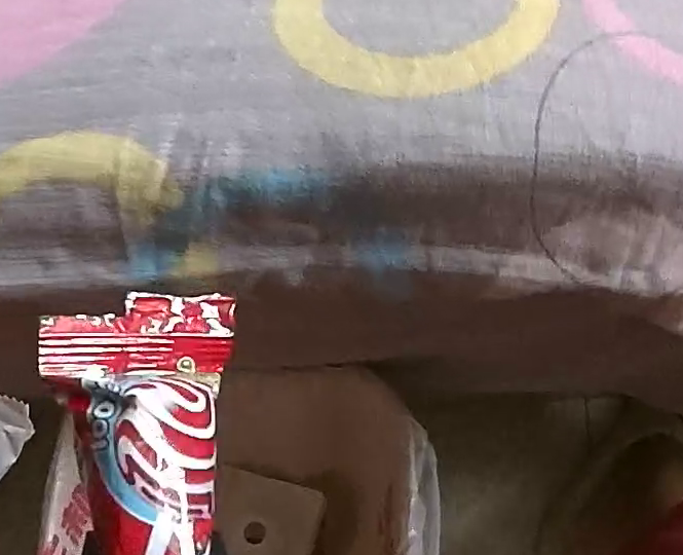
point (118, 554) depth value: 88 mm
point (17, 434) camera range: 144 mm
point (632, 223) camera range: 197 mm
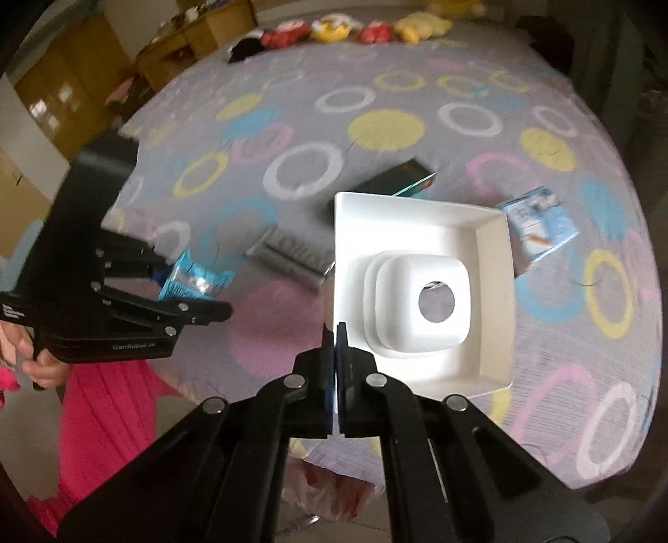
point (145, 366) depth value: 264 mm
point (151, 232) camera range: 314 mm
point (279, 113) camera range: 392 mm
